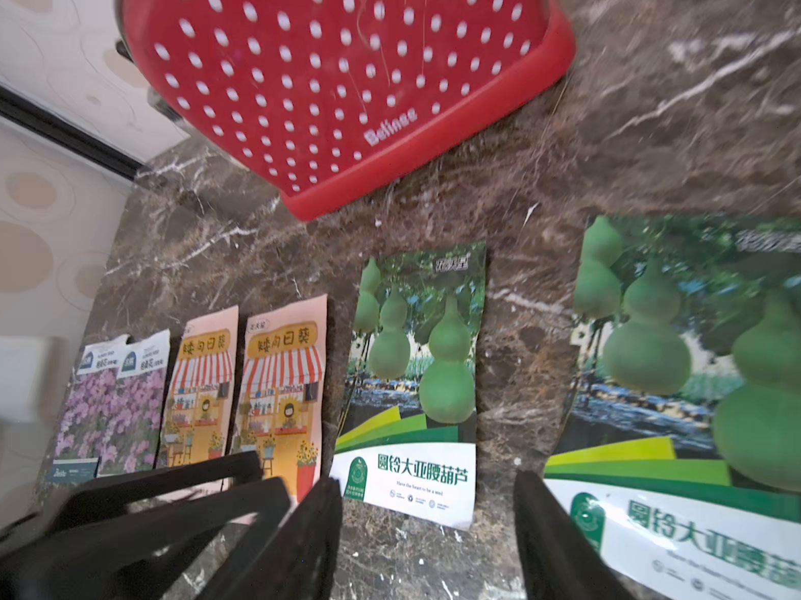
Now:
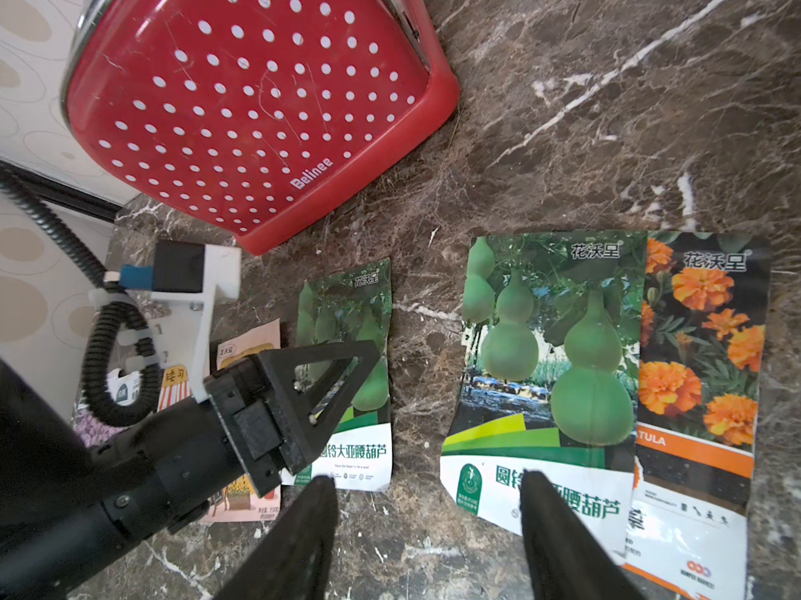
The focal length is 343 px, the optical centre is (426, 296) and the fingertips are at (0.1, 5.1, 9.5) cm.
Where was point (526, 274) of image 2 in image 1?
[668, 264]
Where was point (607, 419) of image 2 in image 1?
out of view
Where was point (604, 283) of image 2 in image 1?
[789, 282]
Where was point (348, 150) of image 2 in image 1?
[439, 102]
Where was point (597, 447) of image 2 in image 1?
[789, 493]
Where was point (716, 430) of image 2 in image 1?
out of view
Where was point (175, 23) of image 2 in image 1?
out of view
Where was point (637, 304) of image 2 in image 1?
out of view
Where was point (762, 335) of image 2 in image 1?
out of view
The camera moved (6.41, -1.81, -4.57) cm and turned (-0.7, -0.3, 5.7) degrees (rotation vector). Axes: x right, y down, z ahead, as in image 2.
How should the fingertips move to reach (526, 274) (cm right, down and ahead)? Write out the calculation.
In image 1: (668, 264)
Lens distortion: small
Without the rotation = (668, 264) rotated by (0.7, 0.3, -5.7) degrees = (666, 236)
Parallax in x = 666 − 526 = 140 px
Pixels from centre = 666 − 426 = 240 px
Depth = (focal length × move right − pixels from centre × move ahead) ÷ parallax = (343 × 6.41 − 240 × (-4.57)) ÷ 140 = (2198.63 − (-1096.8)) ÷ 140 = 3295.43 ÷ 140 = 23.5 cm
Right of the camera = (x − centre x) × depth ÷ focal length = (526 − 426) × 23.5 ÷ 343 = 6.9 cm
Down from the camera = (y − centre y) × depth ÷ focal length = (274 − 296) × 23.5 ÷ 343 = -1.5 cm
From the fingertips = (right, down, depth) − fingertips = (6.9, -1.5, 23.5) − (0.1, 5.1, 9.5) = (6.8, -6.6, 14.0) cm
Would closing now pinch that exact spot? no
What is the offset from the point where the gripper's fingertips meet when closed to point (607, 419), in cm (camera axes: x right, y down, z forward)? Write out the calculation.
In image 1: out of view, so can't triangulate
Depth by eye ≈ 18.8 cm
Right of the camera ≈ 9.9 cm
Down from the camera ≈ 6.3 cm
From the fingertips = (right, down, depth) − fingertips = (9.9, 6.3, 18.8) − (0.1, 5.1, 9.5) = (9.8, 1.2, 9.3) cm
Would closing now pinch that exact spot? no
